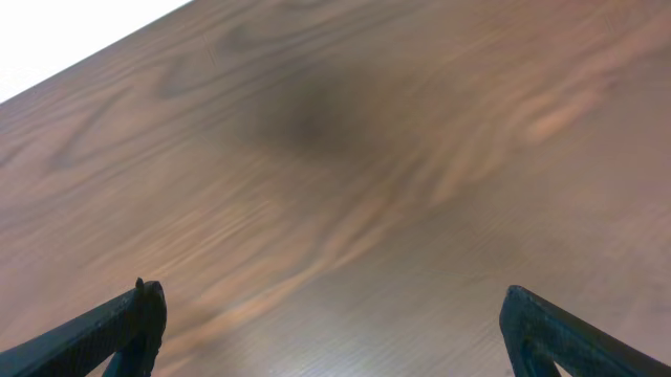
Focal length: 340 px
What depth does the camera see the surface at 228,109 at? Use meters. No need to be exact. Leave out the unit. 0.36
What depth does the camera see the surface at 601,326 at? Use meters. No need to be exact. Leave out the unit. 0.29
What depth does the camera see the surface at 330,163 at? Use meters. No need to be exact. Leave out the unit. 0.34
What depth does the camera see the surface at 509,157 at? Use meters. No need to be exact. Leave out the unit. 0.33
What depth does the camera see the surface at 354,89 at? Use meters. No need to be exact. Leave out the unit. 0.36
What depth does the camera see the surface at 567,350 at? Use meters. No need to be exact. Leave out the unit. 0.07
